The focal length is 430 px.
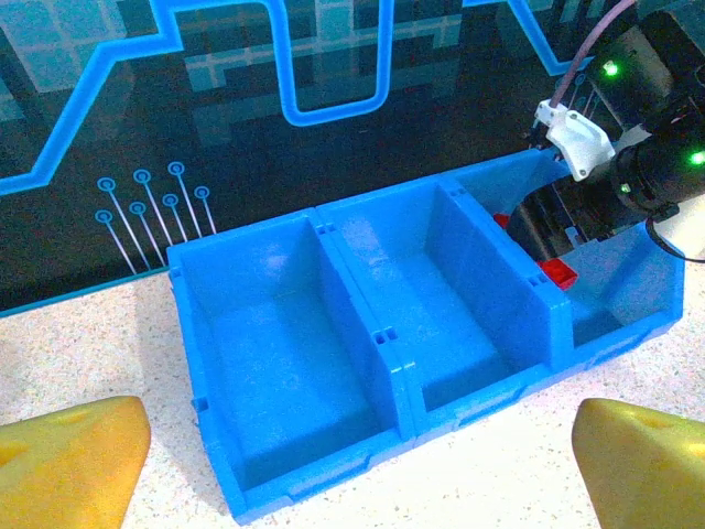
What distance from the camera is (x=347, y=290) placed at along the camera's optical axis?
1.242 ft

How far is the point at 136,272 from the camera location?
55.4cm

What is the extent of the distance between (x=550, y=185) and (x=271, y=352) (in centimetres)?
32.1

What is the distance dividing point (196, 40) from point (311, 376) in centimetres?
34.4

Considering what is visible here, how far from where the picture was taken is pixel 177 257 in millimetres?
406

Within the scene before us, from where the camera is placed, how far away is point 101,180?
454mm

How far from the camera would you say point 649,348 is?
1.529 ft

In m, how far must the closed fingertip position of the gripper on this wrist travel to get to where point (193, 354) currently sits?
0.279

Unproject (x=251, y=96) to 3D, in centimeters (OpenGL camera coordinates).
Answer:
(-10.7, 17.8, -45.5)

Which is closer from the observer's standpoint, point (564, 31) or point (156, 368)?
point (156, 368)

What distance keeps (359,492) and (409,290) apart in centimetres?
22.9

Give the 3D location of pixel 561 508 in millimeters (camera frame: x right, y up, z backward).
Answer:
(179, -209, -363)

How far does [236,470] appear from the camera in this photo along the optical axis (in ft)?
1.058

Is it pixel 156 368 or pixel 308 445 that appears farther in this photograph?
pixel 156 368

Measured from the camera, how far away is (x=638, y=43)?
292mm

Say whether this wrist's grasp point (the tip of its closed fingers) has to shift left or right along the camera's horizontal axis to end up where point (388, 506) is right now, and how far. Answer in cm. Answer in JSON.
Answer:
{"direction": "right", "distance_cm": 2.9}

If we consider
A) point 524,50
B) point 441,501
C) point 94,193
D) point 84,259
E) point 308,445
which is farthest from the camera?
point 524,50

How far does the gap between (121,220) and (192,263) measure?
143 millimetres

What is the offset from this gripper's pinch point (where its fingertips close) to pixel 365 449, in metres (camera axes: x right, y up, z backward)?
(0.009, -0.114, -0.250)

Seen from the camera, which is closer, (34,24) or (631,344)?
(34,24)

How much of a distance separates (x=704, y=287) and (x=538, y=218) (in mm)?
300

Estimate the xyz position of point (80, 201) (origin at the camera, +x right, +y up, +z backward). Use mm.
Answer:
(-295, 68, -462)

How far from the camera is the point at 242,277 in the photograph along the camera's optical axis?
46.2 cm

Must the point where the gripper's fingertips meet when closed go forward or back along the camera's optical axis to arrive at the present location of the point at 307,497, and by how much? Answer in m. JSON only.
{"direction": "forward", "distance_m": 0.253}

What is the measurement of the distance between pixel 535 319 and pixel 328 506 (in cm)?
24.4

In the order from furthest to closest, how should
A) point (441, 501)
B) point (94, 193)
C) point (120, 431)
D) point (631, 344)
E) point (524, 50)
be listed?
point (524, 50) > point (94, 193) > point (631, 344) > point (441, 501) > point (120, 431)

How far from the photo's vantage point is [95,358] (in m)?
0.456
